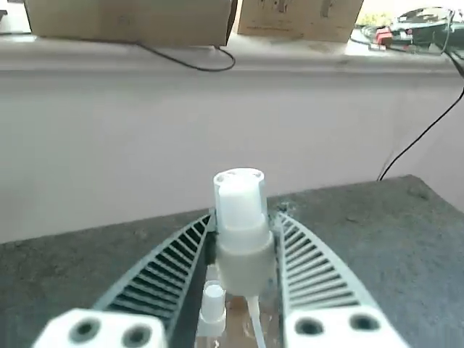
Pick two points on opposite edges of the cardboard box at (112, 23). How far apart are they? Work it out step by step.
Real size: about 18.1 cm
Endpoints: (30, 23), (228, 23)
Size in the image = 228 - 30 = 198 px
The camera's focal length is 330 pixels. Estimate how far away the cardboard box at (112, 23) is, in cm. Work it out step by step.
Distance from the camera = focal length * real size / size in the image = 330 * 18.1 / 198 = 30.2 cm
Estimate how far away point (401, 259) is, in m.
0.498
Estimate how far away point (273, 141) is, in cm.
51.7
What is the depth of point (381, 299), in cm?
42.9
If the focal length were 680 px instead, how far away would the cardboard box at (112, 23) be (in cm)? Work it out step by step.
Distance from the camera = focal length * real size / size in the image = 680 * 18.1 / 198 = 62.2 cm
